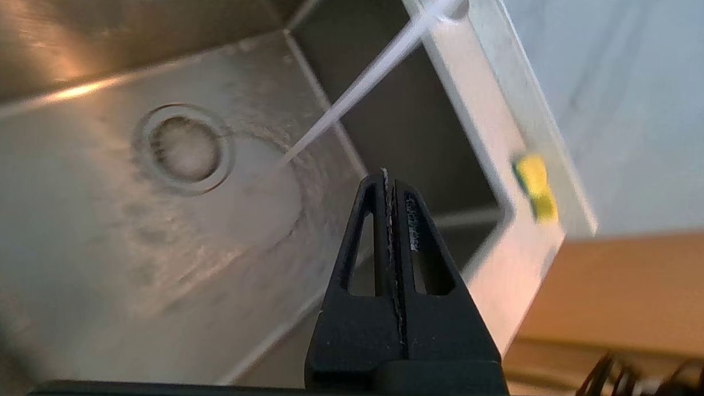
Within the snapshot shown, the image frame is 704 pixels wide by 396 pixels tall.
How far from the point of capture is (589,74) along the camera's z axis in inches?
19.45

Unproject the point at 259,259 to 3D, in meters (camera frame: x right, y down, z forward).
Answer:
(-0.128, 0.085, 0.513)

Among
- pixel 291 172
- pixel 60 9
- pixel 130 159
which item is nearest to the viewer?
pixel 60 9

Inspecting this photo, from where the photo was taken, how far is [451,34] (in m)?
0.514

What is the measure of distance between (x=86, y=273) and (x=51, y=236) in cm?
5.1

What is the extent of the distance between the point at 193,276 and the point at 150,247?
6.1 centimetres

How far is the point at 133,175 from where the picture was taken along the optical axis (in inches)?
17.19

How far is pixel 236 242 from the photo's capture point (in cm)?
49.8

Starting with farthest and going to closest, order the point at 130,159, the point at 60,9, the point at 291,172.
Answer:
the point at 291,172 → the point at 130,159 → the point at 60,9

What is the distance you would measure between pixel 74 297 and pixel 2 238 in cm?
8.5

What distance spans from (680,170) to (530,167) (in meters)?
0.175

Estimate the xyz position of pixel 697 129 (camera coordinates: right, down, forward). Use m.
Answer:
(0.415, -0.082, 0.449)

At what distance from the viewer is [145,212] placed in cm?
43.6

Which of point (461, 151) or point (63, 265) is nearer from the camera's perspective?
point (63, 265)

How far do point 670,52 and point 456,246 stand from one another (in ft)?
1.100

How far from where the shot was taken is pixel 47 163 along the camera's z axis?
38.7 cm

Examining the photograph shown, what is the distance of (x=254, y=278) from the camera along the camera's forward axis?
0.503 metres

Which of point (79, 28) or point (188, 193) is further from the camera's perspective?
point (188, 193)

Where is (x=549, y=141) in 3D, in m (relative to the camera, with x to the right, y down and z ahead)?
(0.291, -0.083, 0.550)

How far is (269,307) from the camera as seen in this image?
0.507 m

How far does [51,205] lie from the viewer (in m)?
0.382

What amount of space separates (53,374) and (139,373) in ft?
0.248

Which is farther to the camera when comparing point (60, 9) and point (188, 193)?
point (188, 193)
